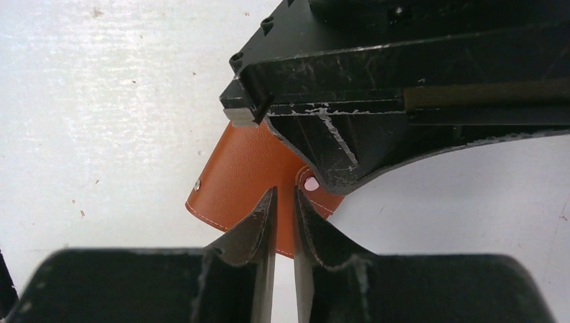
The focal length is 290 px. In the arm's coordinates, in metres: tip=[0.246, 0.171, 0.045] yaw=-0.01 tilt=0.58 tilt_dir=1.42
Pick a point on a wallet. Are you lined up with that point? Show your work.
Wallet: at (252, 165)
Going straight down, the gripper lands at: (281, 182)
Gap right in the picture: about -0.016 m
Gap up in the picture: about 0.010 m
Picture right, in the arm's axes = (cos(yaw), sin(yaw)) = (cos(-0.01), sin(-0.01)) = (1.000, -0.010)
Picture up, in the arm's axes = (-sin(yaw), cos(yaw)) = (0.010, 1.000)
Move = gap right * picture right + gap up * picture up = -0.016 * (1.000, -0.010) + 0.010 * (0.010, 1.000) = (-0.016, 0.010) m
New position = tip + move = (0.246, 0.171) + (-0.016, 0.010) = (0.230, 0.181) m
Distance to move = sqrt((-0.016)^2 + 0.010^2) = 0.019 m
Lined up (within 0.02 m)? 0.019 < 0.02, so yes
